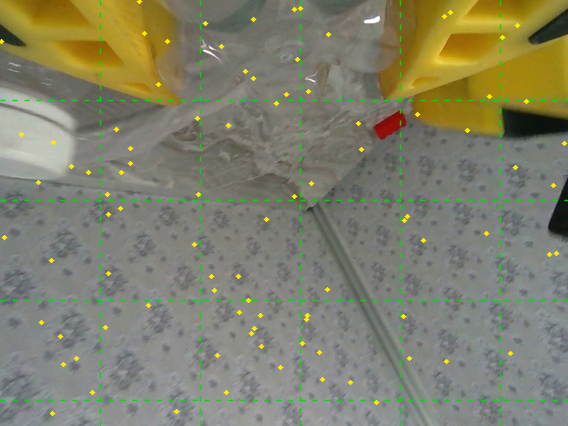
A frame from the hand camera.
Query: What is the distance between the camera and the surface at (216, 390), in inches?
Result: I'd say 19.6 in.
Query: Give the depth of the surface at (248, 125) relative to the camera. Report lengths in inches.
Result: The depth is 21.6 in.
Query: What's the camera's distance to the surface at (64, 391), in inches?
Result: It's 15.5 in away.
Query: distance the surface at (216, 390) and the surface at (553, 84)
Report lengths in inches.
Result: About 20.5 in apart.
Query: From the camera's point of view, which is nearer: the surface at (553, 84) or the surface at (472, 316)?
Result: The surface at (553, 84) is in front.
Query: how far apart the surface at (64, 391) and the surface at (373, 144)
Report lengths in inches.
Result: They're about 25.5 in apart.
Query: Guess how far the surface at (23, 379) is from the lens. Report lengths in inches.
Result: Maybe 15.0 in.
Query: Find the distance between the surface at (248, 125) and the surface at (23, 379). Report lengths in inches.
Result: ~17.0 in
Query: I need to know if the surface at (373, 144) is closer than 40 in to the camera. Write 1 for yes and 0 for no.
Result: 1
